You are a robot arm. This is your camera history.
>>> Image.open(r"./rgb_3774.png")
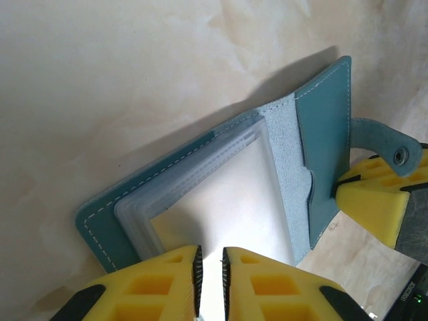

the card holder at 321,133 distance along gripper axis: 6.3cm
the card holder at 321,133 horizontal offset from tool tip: right 5.8cm
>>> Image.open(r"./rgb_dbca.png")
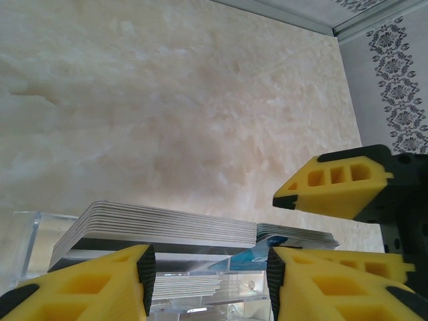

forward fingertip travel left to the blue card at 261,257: 5.7cm
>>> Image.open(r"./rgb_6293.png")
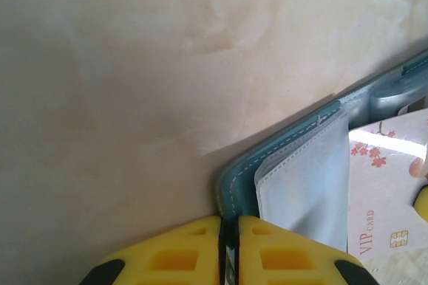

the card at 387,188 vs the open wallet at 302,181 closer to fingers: the open wallet
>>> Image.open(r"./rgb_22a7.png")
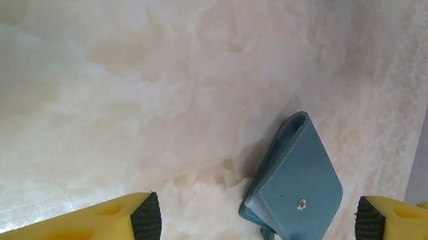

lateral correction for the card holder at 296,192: right 2.7cm
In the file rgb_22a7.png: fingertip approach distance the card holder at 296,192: 11.7cm
